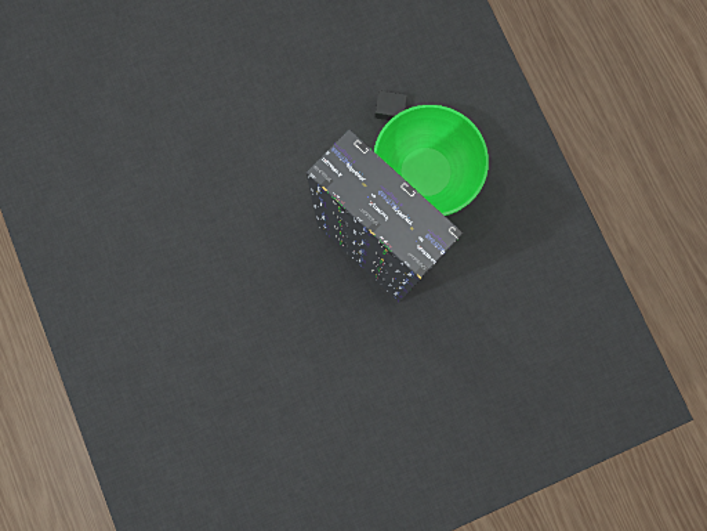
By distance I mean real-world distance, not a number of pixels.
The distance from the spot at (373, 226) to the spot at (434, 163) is 0.289 m.
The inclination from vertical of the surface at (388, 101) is 90°.
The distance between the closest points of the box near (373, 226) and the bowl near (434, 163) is 0.020 m.
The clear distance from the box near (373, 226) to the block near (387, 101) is 0.110 m.
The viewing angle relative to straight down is 8°.
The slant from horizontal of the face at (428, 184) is 0°.
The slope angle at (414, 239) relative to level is 0°.
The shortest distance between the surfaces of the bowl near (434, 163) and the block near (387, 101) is 0.015 m.
